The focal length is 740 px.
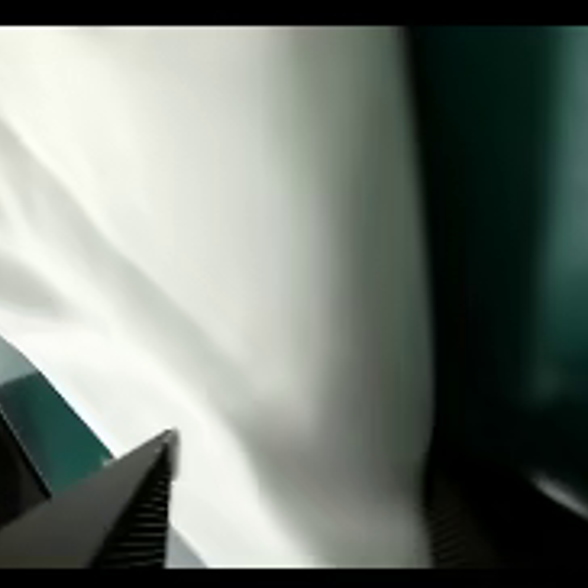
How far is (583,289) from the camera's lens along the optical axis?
0.400 feet

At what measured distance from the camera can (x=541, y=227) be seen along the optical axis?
0.124m

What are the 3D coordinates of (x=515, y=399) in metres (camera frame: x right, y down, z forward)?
(0.041, 0.020, 0.139)

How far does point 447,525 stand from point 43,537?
0.245 feet

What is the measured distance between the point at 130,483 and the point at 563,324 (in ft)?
0.267

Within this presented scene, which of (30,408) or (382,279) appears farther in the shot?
(30,408)

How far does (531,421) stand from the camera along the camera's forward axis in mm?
138

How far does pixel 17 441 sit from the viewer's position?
52.7cm

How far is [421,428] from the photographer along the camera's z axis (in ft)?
0.483

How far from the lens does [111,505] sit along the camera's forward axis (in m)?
0.125

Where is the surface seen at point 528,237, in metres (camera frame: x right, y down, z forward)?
(0.039, -0.009, 0.127)

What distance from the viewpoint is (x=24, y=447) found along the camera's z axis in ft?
1.699

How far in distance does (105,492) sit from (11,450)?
0.473 m

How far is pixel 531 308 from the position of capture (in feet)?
0.428

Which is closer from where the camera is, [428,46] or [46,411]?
[428,46]

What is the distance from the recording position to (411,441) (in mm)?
146

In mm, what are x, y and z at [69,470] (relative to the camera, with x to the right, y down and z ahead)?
(-139, 109, 448)

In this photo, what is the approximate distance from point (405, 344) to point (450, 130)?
40 mm

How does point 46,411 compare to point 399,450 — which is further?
point 46,411
